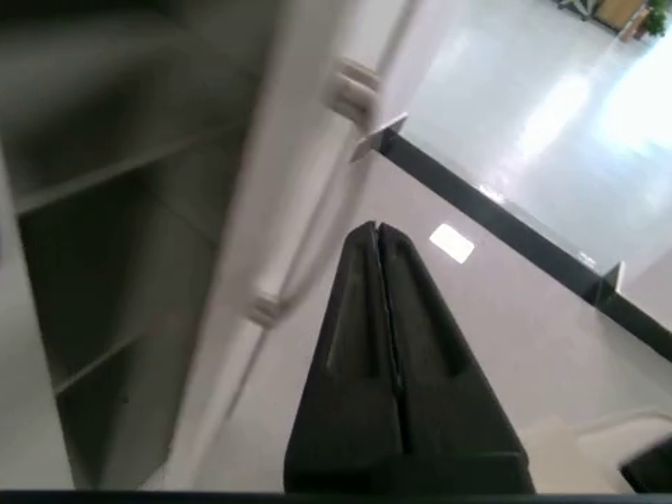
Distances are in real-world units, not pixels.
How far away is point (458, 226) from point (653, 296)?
1.871ft

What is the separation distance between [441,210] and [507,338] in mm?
448

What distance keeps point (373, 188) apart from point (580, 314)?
2.429 ft

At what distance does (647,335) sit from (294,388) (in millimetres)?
1082

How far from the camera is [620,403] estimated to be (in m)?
1.199

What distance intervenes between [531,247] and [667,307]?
0.413 m

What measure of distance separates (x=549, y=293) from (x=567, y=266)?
0.525 ft

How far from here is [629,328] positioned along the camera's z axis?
133.9 centimetres

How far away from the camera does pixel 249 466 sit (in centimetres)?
77.2

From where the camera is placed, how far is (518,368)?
113.8 centimetres

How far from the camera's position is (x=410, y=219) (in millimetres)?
1353

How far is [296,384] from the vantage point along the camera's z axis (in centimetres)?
91.1

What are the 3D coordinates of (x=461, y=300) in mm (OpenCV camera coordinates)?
(336, 130, 1220)

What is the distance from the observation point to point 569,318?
1.343 metres

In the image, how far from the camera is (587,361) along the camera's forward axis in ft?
4.107

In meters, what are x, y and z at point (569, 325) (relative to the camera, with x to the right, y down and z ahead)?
(0.684, 0.216, 1.324)

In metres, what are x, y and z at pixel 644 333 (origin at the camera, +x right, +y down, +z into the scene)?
(0.911, 0.242, 1.324)

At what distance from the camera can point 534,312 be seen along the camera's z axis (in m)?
1.300
